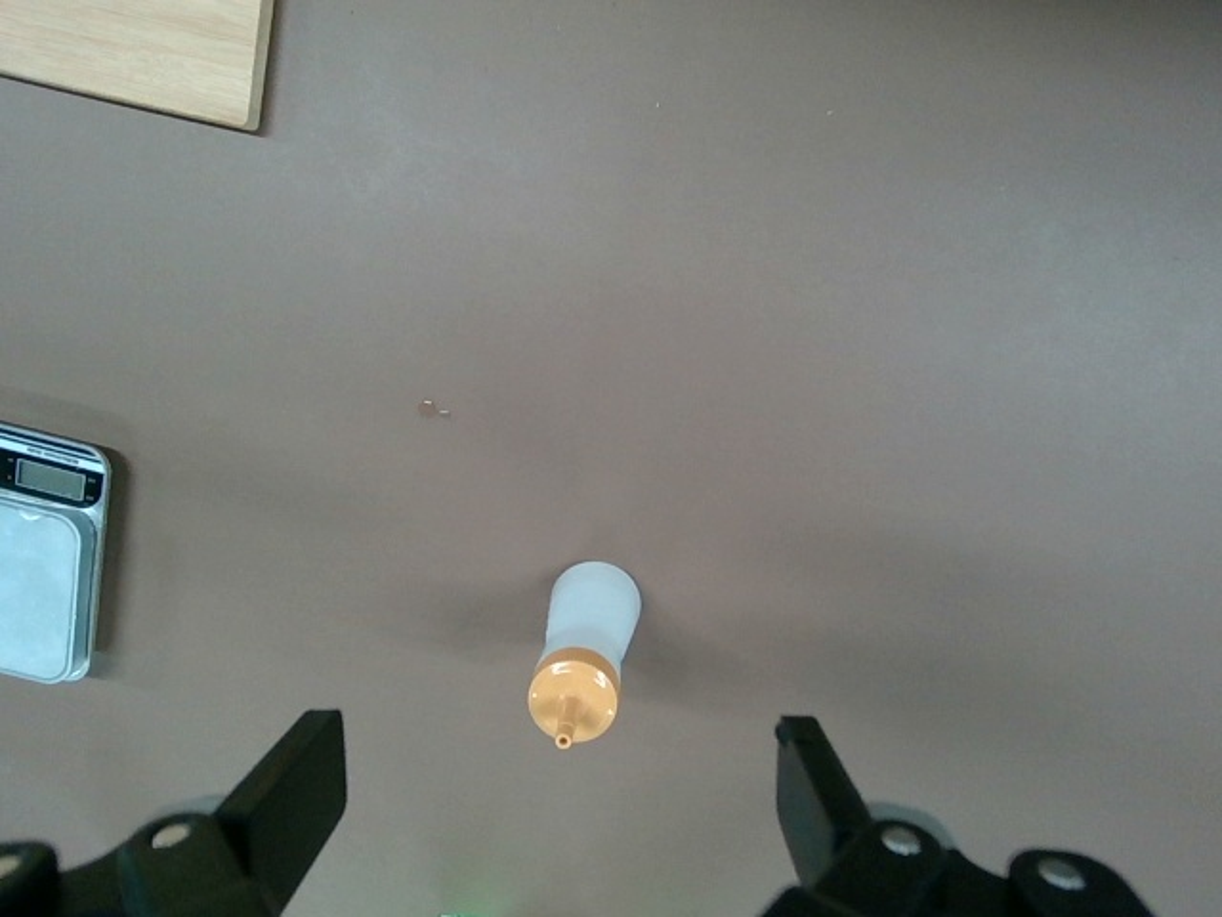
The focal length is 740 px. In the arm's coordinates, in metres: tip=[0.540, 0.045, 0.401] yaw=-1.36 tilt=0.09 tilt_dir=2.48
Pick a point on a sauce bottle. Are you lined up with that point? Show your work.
Sauce bottle: pixel (583, 650)
Going straight down, the gripper lands at: (632, 448)
Error right in the image ≈ -0.025 m
Error up in the image ≈ -0.102 m
Image right, in the arm's axes = (cos(yaw), sin(yaw)) = (cos(-1.36), sin(-1.36)) = (0.209, -0.978)
Image up, in the arm's axes = (-sin(yaw), cos(yaw)) = (0.978, 0.209)
Move = error right · image right + error up · image up = -0.025 · (0.209, -0.978) + (-0.102) · (0.978, 0.209) = (-0.105, 0.003) m
Target = tip + move = (0.540, 0.045) + (-0.105, 0.003) = (0.435, 0.048) m
Length of the move = √((-0.105)² + 0.003²) = 0.105 m
Lined up (within 0.02 m)? 0.105 ≥ 0.02, so no
